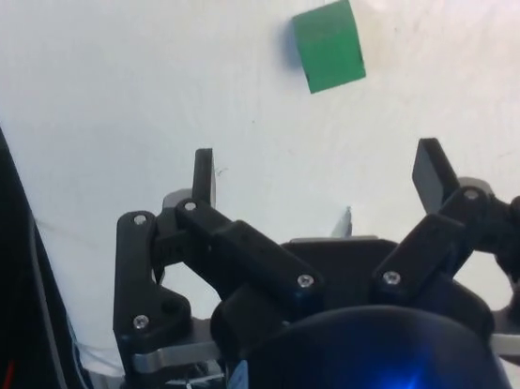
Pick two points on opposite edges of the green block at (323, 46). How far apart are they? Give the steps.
True size ≈ 4.8 cm
Edge pixels: (299, 54), (358, 37)
Size in pixels = √((358 - 299)² + (54 - 37)²) = 61 px
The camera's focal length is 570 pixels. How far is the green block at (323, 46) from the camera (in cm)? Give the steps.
Depth = focal length · true size / size in pixels = 570 · 4.8 / 61 = 44.9 cm
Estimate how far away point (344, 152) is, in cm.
60.7
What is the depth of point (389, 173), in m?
0.627
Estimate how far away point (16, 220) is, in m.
1.467
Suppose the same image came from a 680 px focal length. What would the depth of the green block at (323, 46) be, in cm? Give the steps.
Depth = focal length · true size / size in pixels = 680 · 4.8 / 61 = 53.5 cm
